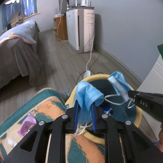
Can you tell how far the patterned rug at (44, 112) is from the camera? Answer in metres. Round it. 0.24
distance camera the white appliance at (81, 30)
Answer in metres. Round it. 0.71
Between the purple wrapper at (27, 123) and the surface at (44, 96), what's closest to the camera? purple wrapper at (27, 123)
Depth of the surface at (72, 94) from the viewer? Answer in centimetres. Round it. 24
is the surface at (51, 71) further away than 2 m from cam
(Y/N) N.
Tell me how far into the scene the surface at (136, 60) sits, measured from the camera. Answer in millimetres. 504
